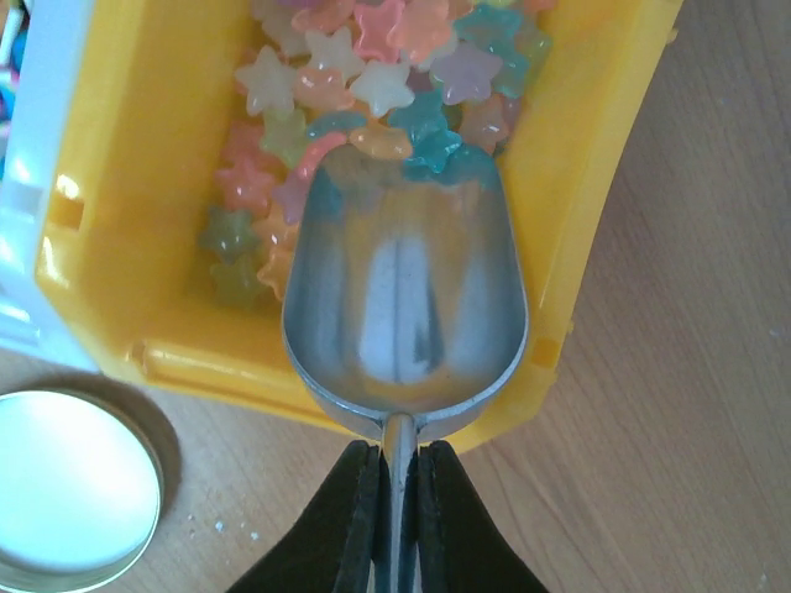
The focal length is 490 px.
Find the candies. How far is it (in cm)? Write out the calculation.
Position in the image: (371, 74)
Edge pixels: (356, 96), (407, 76)
Size in the image = √((407 - 356)² + (96 - 76)²) = 55 px
Actual size ≈ 1.8 cm
Distance = focal length × actual size / size in the image = 490 × 1.8 / 55 = 16.0 cm
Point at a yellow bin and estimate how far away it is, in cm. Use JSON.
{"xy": [99, 185], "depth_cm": 10.3}
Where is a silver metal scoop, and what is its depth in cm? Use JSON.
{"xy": [406, 297], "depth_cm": 12.0}
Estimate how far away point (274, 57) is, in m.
0.16
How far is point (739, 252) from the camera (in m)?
0.20
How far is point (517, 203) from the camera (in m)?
0.15
